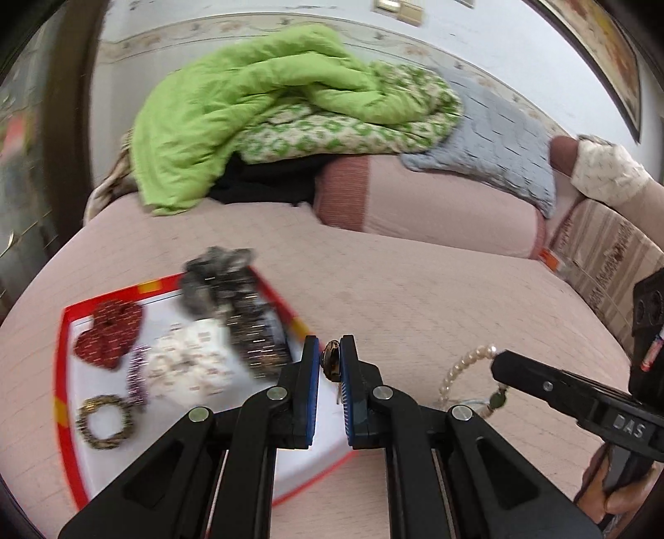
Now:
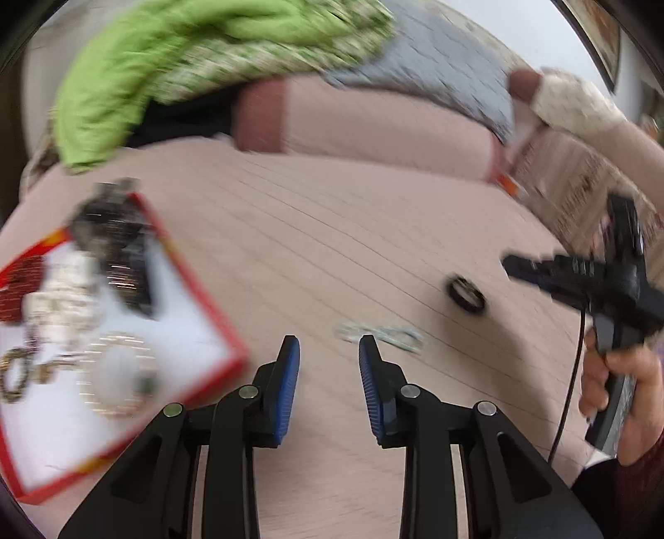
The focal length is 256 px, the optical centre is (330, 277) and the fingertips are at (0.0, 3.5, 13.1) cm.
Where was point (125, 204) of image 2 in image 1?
[239, 273]
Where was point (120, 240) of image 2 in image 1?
[243, 310]
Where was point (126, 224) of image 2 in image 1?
[245, 295]
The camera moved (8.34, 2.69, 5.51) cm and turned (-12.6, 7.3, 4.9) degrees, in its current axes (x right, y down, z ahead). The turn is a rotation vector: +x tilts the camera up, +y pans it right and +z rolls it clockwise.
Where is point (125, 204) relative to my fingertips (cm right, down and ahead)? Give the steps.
In image 1: (239, 273)
Lens distortion: too large to triangulate
Estimated depth ≈ 19.8 cm
Right of the camera ≈ -21.7 cm
Down from the camera ≈ -7.8 cm
Offset = (right, down, depth) − fingertips = (-21.7, -7.8, 19.8) − (0.0, 3.5, 13.1) = (-21.7, -11.3, 6.7) cm
Between the fingers? no
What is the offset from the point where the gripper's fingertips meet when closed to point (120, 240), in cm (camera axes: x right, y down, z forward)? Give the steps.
In image 1: (243, 310)
Lens distortion: too large to triangulate
Estimated depth ≈ 16.1 cm
Right of the camera ≈ -17.7 cm
Down from the camera ≈ -3.1 cm
Offset = (right, down, depth) − fingertips = (-17.7, -3.1, 16.1) − (0.0, 3.5, 13.1) = (-17.7, -6.6, 3.0) cm
Between the fingers? no
